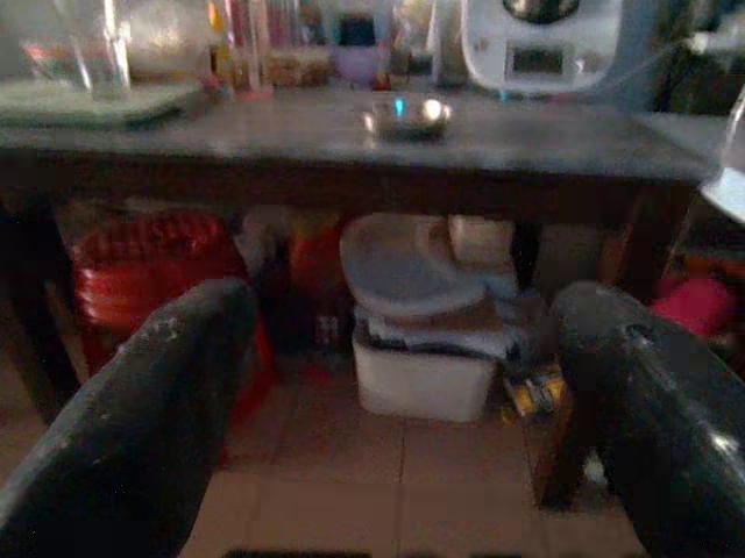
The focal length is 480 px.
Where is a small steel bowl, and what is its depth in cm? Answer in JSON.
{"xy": [397, 119], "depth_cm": 62.4}
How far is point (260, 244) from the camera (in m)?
1.19
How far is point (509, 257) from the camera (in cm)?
112.0
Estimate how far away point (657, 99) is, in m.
1.07
